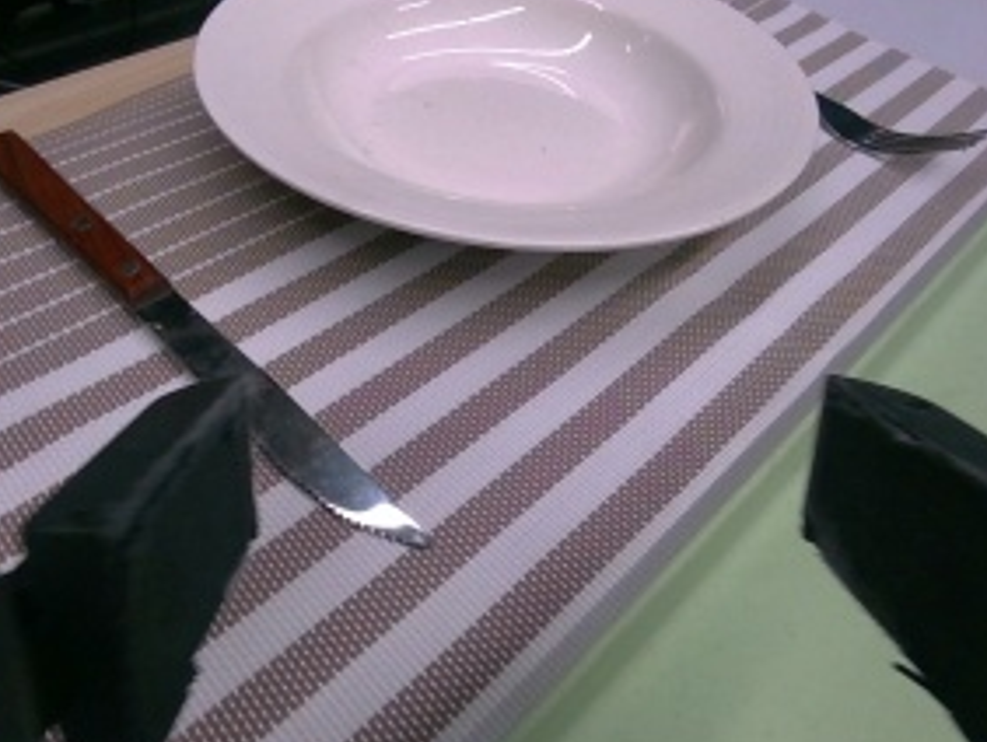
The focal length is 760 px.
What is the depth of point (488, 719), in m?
0.15
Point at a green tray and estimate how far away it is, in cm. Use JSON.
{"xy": [740, 694], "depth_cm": 15.8}
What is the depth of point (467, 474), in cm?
19.1
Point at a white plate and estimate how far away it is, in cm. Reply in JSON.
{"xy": [505, 99], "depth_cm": 29.6}
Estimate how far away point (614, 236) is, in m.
0.20
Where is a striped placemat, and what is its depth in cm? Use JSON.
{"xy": [554, 390], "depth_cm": 21.1}
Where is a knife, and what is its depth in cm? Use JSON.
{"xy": [299, 446], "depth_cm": 19.1}
